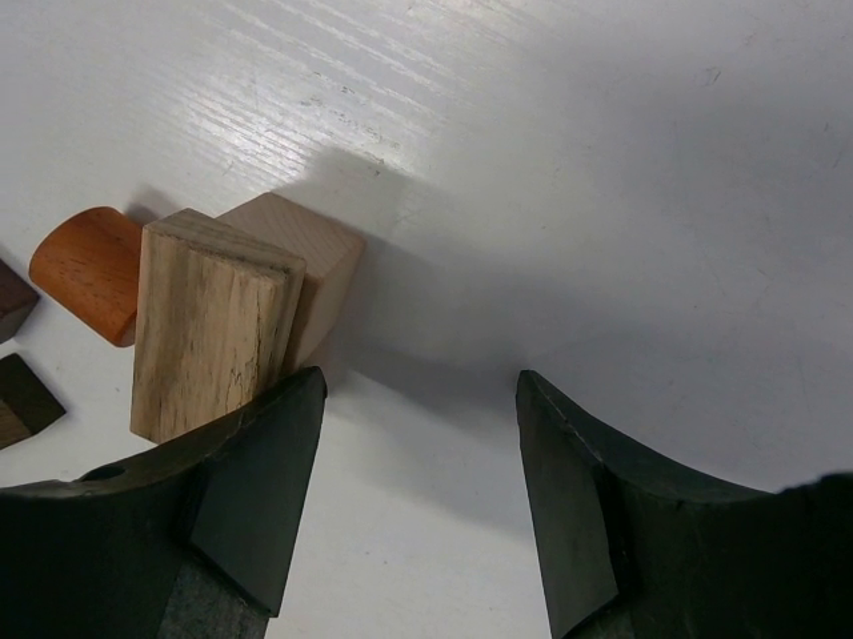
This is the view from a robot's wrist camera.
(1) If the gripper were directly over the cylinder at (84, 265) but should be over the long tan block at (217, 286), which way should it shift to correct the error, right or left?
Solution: right
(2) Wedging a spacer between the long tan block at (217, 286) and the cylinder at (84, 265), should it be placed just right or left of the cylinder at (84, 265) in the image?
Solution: right
